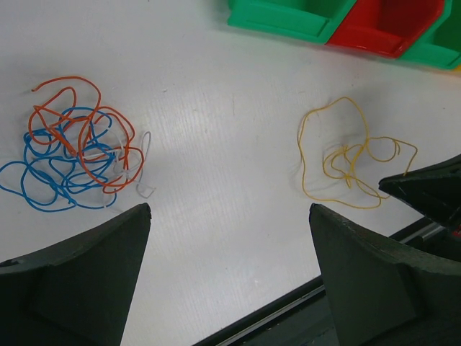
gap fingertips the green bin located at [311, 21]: 24.4 centimeters
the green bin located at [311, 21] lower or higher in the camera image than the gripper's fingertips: higher
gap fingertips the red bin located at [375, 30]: 30.8 centimeters
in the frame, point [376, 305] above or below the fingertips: below
